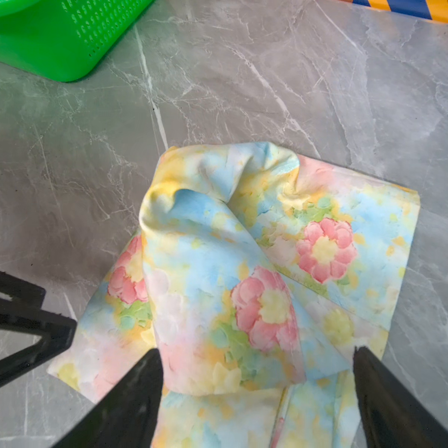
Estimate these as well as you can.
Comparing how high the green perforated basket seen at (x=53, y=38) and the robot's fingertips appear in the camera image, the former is higher.
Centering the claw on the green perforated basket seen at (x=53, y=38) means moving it 20.3 cm left and 12.6 cm up.
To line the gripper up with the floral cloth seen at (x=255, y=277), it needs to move 0.3 cm left.
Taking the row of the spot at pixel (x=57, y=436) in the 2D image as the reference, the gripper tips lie above it.
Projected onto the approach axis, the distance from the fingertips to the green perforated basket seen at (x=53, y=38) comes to 22.8 cm.
